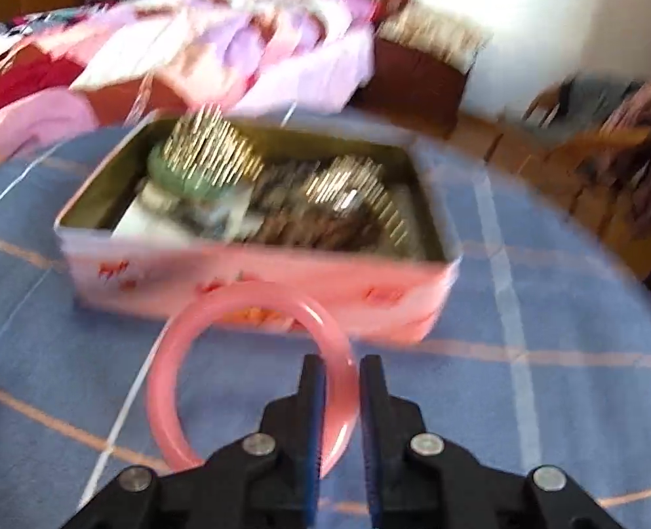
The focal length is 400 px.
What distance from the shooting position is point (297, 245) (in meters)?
0.216

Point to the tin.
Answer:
(244, 271)

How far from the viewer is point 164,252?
168 mm

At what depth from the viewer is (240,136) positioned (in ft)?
0.932

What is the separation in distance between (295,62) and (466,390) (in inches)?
47.76

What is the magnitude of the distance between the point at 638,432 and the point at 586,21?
98.04 inches

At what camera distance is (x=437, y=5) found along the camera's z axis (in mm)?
1900

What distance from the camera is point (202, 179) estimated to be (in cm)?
24.8

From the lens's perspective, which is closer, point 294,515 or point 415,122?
point 294,515

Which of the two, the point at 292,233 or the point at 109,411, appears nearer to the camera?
the point at 109,411

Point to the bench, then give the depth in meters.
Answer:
[546,410], 0.172 meters

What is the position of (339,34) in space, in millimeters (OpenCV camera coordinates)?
(56, -991, 1529)

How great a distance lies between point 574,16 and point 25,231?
2585mm

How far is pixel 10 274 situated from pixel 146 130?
138 millimetres

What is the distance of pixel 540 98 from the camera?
4.017 feet

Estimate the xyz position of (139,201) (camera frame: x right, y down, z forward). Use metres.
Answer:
(-0.127, -0.043, 0.252)

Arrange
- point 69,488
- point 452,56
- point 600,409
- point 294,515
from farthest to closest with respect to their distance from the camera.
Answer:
point 452,56, point 600,409, point 69,488, point 294,515

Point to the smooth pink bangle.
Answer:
[244,318]

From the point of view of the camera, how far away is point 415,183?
0.857 ft

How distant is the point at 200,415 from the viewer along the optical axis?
0.156m
